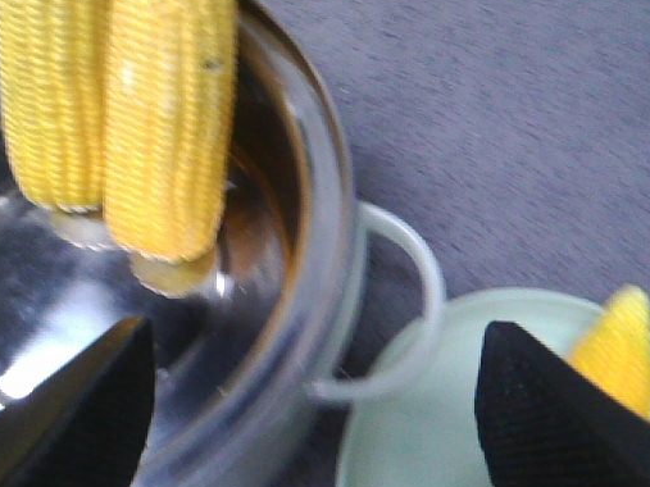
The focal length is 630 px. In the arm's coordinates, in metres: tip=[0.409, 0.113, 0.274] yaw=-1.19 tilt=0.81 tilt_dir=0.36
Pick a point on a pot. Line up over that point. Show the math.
Pot: at (9, 299)
Going straight down, the gripper lands at: (302, 454)
Gap right in the picture ≈ -0.144 m
Gap up in the picture ≈ 0.065 m
Picture right, in the arm's axes = (cos(yaw), sin(yaw)) = (cos(-1.19), sin(-1.19)) = (0.372, -0.928)
Picture up, in the arm's axes = (-sin(yaw), cos(yaw)) = (0.928, 0.372)
Move = gap right * picture right + gap up * picture up = -0.144 * (0.372, -0.928) + 0.065 * (0.928, 0.372) = (0.007, 0.158) m
New position = tip + move = (0.409, 0.113) + (0.007, 0.158) = (0.416, 0.271) m
Length of the move = sqrt(0.007^2 + 0.158^2) = 0.158 m
Lined up before moving (within 0.02 m)? 0.158 >= 0.02, so no
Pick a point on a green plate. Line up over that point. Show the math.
Green plate: at (412, 477)
Going straight down, the gripper lands at: (302, 454)
Gap right in the picture ≈ 0.053 m
Gap up in the picture ≈ -0.010 m
Picture right, in the arm's axes = (cos(yaw), sin(yaw)) = (cos(-1.19), sin(-1.19)) = (0.372, -0.928)
Picture up, in the arm's axes = (-sin(yaw), cos(yaw)) = (0.928, 0.372)
Move = gap right * picture right + gap up * picture up = 0.053 * (0.372, -0.928) + (-0.010) * (0.928, 0.372) = (0.010, -0.053) m
New position = tip + move = (0.409, 0.113) + (0.010, -0.053) = (0.419, 0.060) m
Length of the move = sqrt(0.010^2 + (-0.053)^2) = 0.054 m
Lined up before moving (within 0.02 m)? 0.054 >= 0.02, so no
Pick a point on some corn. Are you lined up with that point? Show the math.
Corn: at (172, 48)
Going straight down, the gripper lands at: (302, 454)
Gap right in the picture ≈ -0.055 m
Gap up in the picture ≈ 0.132 m
Picture right, in the arm's axes = (cos(yaw), sin(yaw)) = (cos(-1.19), sin(-1.19)) = (0.372, -0.928)
Picture up, in the arm's axes = (-sin(yaw), cos(yaw)) = (0.928, 0.372)
Move = gap right * picture right + gap up * picture up = -0.055 * (0.372, -0.928) + 0.132 * (0.928, 0.372) = (0.102, 0.100) m
New position = tip + move = (0.409, 0.113) + (0.102, 0.100) = (0.511, 0.213) m
Length of the move = sqrt(0.102^2 + 0.100^2) = 0.143 m
Lined up (within 0.02 m)? 0.143 >= 0.02, so no
